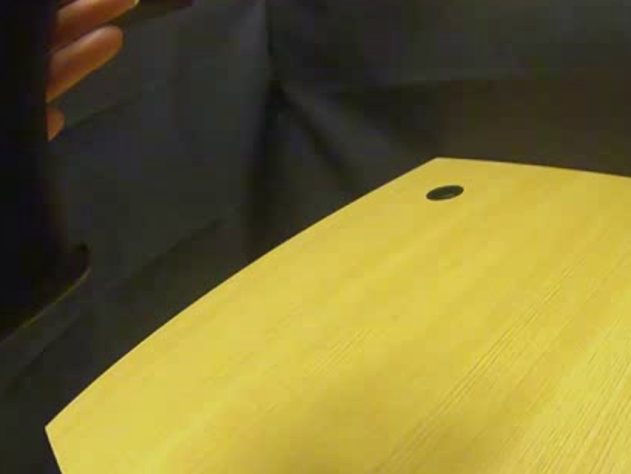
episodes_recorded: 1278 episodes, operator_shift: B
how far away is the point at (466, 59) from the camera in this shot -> about 26.7 in
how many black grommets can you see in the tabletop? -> just one
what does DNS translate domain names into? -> IP addresses
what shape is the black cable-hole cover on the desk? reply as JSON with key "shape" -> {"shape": "round"}
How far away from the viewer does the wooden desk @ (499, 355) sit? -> about 14.3 in
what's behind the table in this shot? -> There's dark, draped-looking fabric behind the table.
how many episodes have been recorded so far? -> 1278 episodes have been recorded so far.
